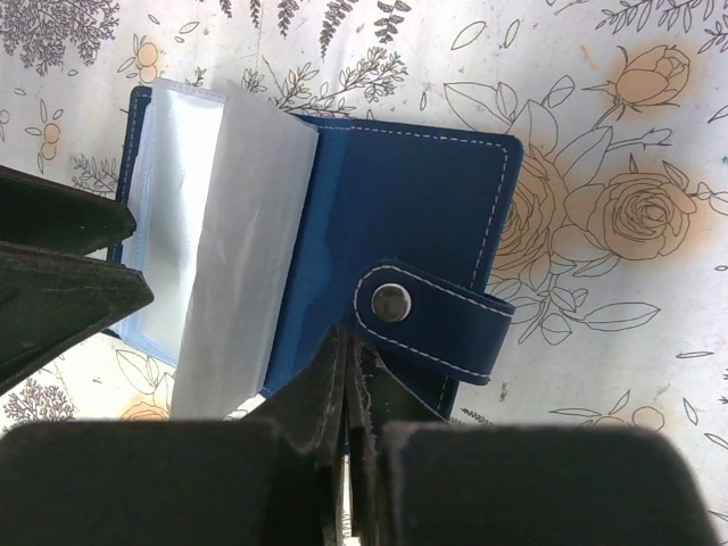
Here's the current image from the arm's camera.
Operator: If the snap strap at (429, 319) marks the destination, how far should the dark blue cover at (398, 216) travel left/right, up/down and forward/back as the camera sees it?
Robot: Right 6 millimetres, then down 28 millimetres, then back 22 millimetres
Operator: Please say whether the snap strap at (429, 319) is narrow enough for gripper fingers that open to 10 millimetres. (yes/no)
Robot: No
